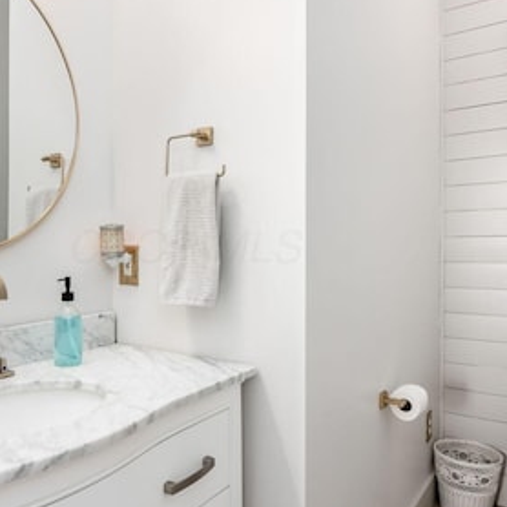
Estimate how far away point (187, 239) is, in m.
1.31
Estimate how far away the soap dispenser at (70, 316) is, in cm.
129.8
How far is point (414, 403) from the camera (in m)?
1.57
